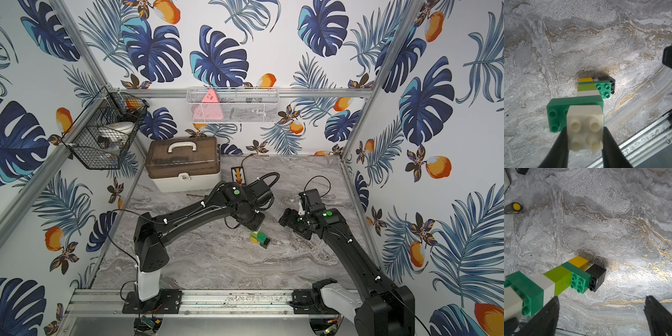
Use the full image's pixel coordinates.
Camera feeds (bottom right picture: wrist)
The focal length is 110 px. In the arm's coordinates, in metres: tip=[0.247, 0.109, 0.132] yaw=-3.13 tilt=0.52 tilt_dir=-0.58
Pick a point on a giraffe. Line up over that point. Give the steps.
Giraffe: pixel (558, 280)
Spot straight below the gripper: (632, 258)
Error right in the picture ≈ -0.107 m
Error up in the picture ≈ -0.027 m
Picture right, in the arm's axes = (cos(yaw), sin(yaw)) = (cos(-3.13), sin(-3.13)) = (-1.000, -0.012)
Picture up, in the arm's axes = (-sin(yaw), cos(yaw)) = (0.012, -1.000)
Move = error right × picture right + error up × picture up = -0.107 × (-1.000, -0.012) + (-0.027) × (0.012, -1.000) = (0.107, 0.028) m
Target = tip + move = (0.247, 0.109) + (0.107, 0.028) = (0.354, 0.137) m
Distance to move = √(0.107² + 0.028²) = 0.111 m
Already lined up (within 0.02 m)? 0.111 ≥ 0.02, so no
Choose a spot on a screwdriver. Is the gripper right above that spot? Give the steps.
Screwdriver: pixel (511, 208)
Spot straight below the gripper: (632, 258)
Error right in the picture ≈ -0.343 m
Error up in the picture ≈ 0.099 m
Picture right, in the arm's axes = (cos(yaw), sin(yaw)) = (cos(-3.13), sin(-3.13)) = (-1.000, -0.012)
Picture up, in the arm's axes = (-sin(yaw), cos(yaw)) = (0.012, -1.000)
Move = error right × picture right + error up × picture up = -0.343 × (-1.000, -0.012) + 0.099 × (0.012, -1.000) = (0.344, -0.095) m
Target = tip + move = (0.247, 0.109) + (0.344, -0.095) = (0.591, 0.014) m
Distance to move = √(0.344² + (-0.095)²) = 0.357 m
Lined up (within 0.02 m)? 0.357 ≥ 0.02, so no
